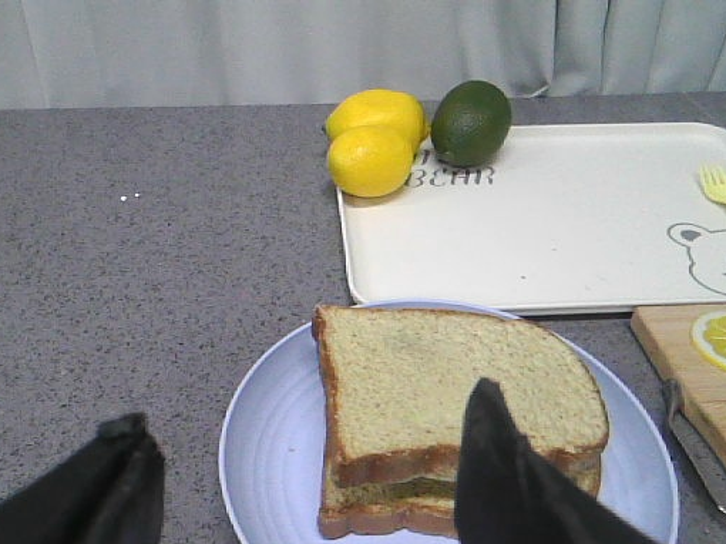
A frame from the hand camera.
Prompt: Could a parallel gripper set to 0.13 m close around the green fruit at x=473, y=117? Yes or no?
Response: Yes

